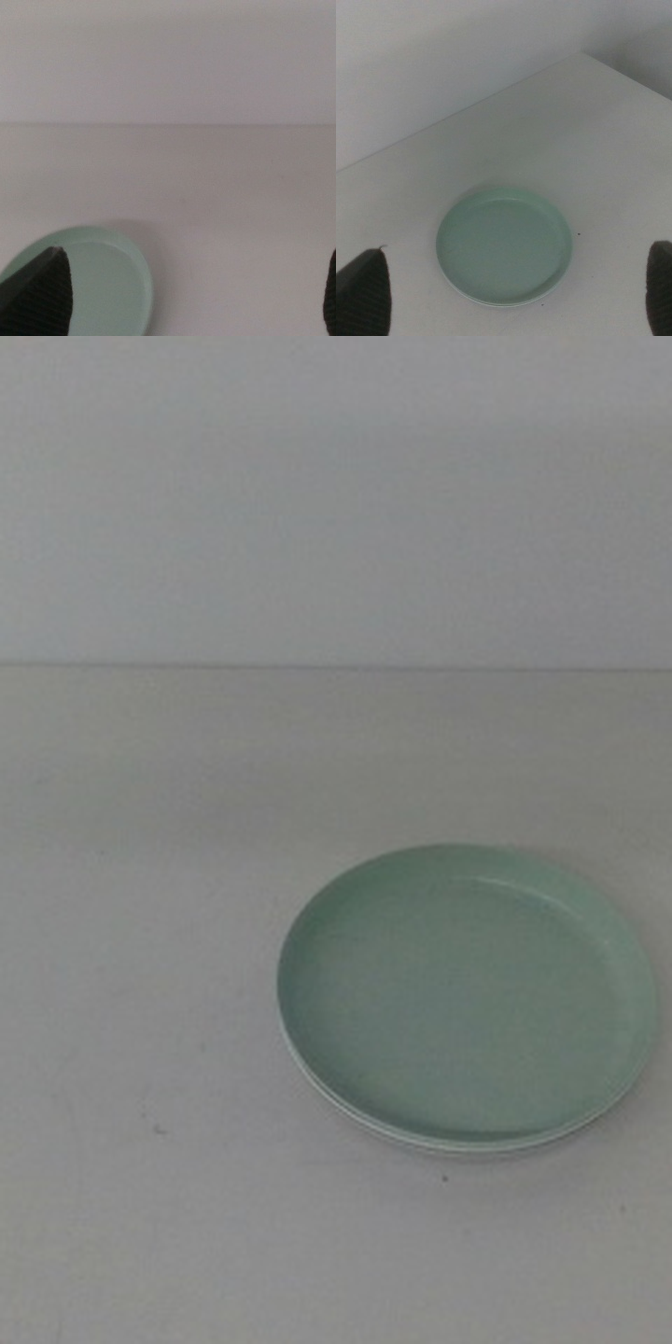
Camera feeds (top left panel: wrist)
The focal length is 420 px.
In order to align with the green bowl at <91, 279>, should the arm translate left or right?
left

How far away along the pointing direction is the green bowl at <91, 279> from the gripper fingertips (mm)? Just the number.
319

